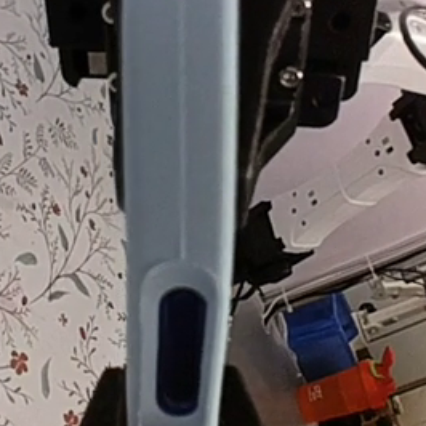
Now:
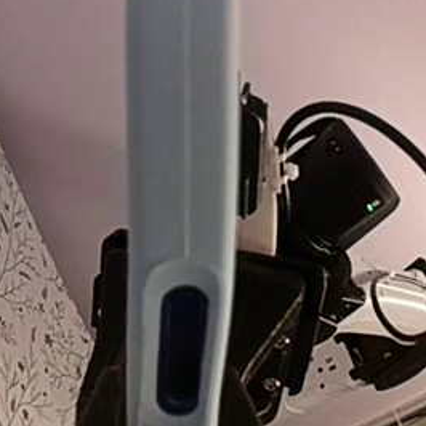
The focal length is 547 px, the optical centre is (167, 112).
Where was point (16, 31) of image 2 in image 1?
out of view
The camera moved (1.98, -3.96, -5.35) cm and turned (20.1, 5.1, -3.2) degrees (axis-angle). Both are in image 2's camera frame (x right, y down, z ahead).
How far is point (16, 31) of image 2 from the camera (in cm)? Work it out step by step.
Match in image 1: out of view, so can't triangulate
Estimated depth ~ 82.8 cm
